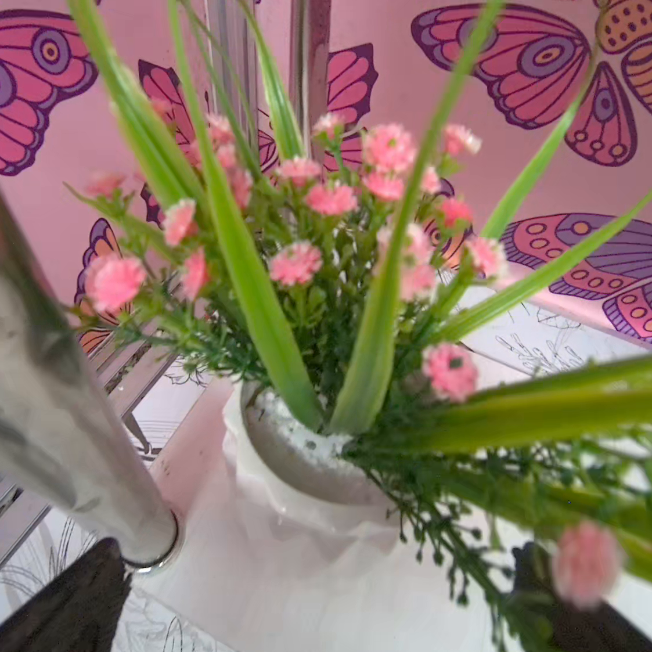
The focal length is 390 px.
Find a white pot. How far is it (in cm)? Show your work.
Pixel: (278, 485)
Edges: (225, 425), (397, 530)
Apparent size = sqrt((397 - 225)**2 + (530 - 425)**2) = 202 px
Physical size ~ 6.4 cm
Depth = focal length * physical size / apparent size = 390 * 6.4 / 202 = 12.4 cm
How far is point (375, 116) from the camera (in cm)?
38.2
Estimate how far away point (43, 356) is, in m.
0.084
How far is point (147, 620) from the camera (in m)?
0.218
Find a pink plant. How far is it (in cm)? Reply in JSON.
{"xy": [576, 569], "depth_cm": 6.0}
